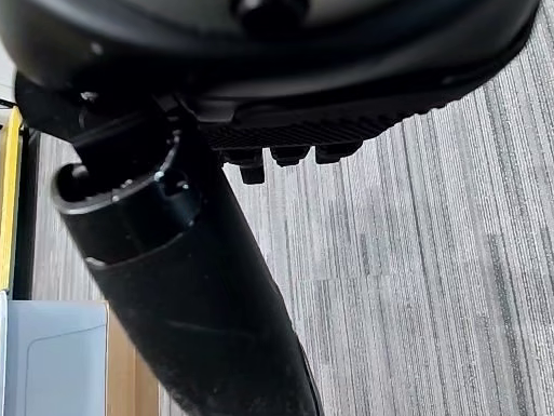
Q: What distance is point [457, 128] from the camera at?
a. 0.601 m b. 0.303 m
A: a
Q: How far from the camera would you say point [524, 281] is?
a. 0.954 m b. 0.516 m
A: b
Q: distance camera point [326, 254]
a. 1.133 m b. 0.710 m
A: b
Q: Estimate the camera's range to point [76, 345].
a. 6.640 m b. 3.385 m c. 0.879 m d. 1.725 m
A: c
